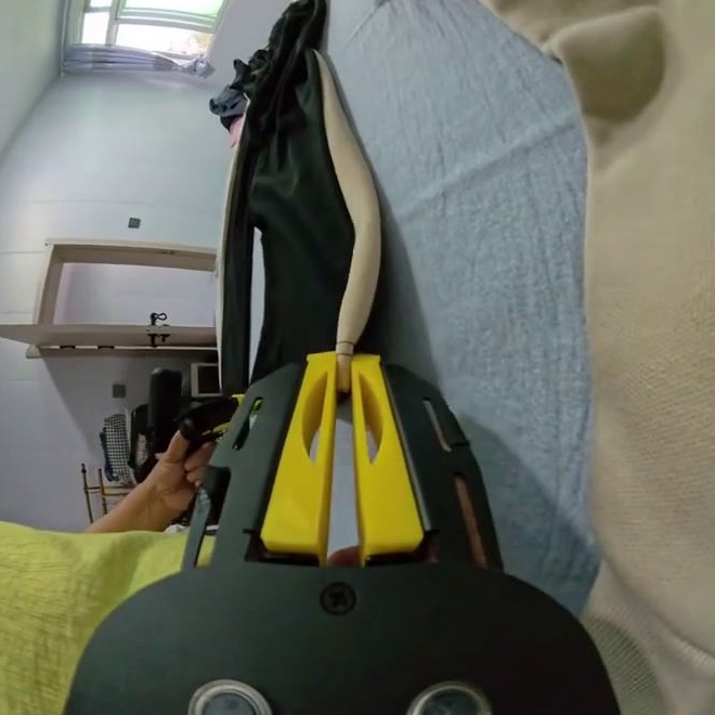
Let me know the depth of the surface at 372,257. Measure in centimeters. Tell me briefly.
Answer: Looks like 14.4 cm.
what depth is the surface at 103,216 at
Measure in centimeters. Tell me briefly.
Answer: 176.3 cm, roughly.
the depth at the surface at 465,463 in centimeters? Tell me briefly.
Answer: The surface at 465,463 sits about 7.6 cm away.
